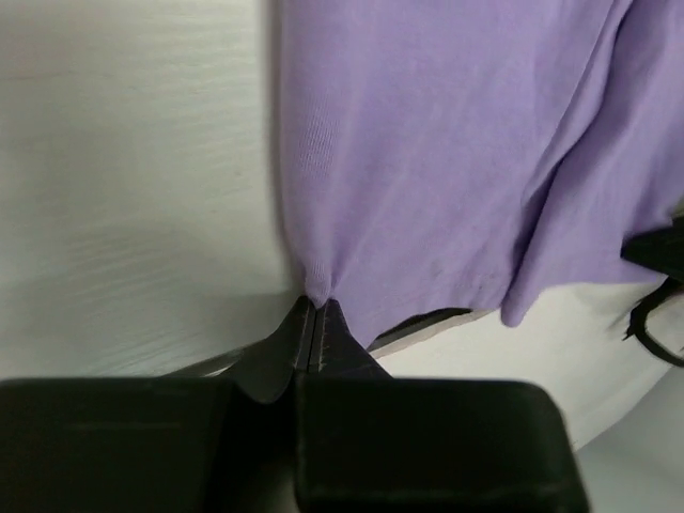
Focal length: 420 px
What's the distance from my viewpoint to the spot at x=626, y=266?
(A) 5.9cm
(B) 2.9cm
(C) 12.1cm
(D) 24.5cm
D
How far back from the lens is the spot at x=459, y=70?
(A) 23.9cm
(B) 12.2cm
B
Which lies at a shorter distance from the camera: the spot at x=578, y=369 or the spot at x=149, y=325?
(A) the spot at x=149, y=325
(B) the spot at x=578, y=369
A
